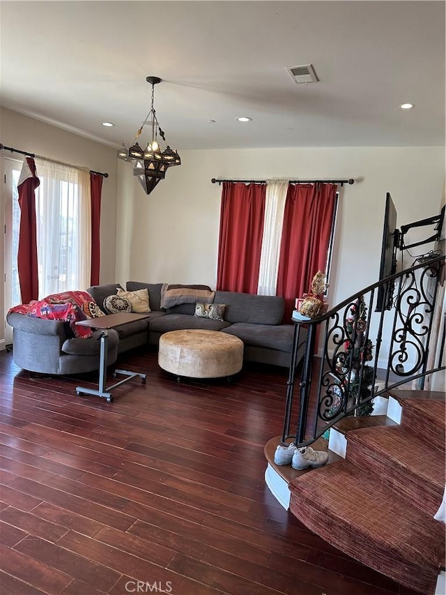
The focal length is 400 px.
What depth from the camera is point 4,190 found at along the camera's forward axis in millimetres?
4828

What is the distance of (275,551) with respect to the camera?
2066 millimetres

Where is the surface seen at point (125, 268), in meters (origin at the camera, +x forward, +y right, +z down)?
(7.00, -1.72, -0.51)

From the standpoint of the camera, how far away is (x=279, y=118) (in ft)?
14.4

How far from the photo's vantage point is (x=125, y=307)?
5.71m

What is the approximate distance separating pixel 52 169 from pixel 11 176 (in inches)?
22.9

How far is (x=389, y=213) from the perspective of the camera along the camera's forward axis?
3529 mm

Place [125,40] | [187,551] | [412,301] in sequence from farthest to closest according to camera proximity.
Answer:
[412,301], [125,40], [187,551]

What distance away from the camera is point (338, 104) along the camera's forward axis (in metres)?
3.84

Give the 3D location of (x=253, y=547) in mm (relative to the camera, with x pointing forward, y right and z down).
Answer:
(2086, 159, 1308)

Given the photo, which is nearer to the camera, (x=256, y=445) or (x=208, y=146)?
(x=256, y=445)

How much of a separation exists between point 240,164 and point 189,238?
1.40 metres

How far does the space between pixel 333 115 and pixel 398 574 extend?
3.96 m

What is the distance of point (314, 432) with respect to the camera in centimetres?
255

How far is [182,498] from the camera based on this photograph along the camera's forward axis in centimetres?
244

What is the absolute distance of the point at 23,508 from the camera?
2.26 metres

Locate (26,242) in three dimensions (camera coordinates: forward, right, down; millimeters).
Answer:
(4992, -2471, -691)

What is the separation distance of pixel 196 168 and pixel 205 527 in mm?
5291

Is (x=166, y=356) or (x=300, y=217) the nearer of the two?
(x=166, y=356)

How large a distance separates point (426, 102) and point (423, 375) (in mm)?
2601

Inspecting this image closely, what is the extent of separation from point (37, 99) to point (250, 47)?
272 cm

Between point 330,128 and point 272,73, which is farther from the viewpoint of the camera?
point 330,128

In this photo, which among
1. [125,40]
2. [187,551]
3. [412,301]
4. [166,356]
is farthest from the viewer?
[412,301]
